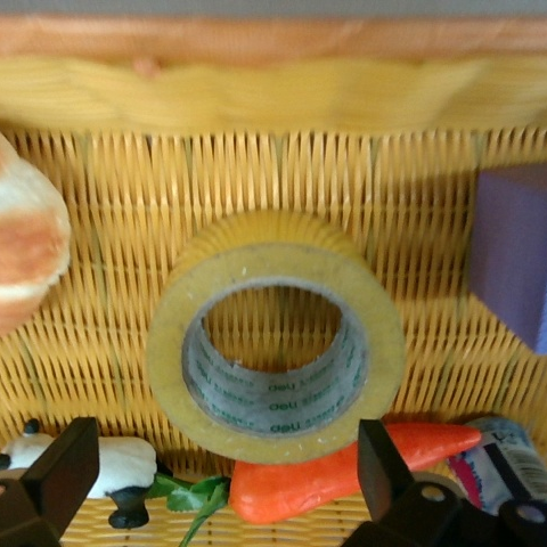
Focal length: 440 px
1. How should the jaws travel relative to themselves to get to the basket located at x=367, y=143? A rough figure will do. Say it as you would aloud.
Right sixty-one millimetres, then up one hundred twenty millimetres, then forward forty-five millimetres.
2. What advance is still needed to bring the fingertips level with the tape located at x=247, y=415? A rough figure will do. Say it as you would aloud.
Fifty-one millimetres.
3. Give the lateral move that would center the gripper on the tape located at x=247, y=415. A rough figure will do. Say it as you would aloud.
Right seven millimetres.
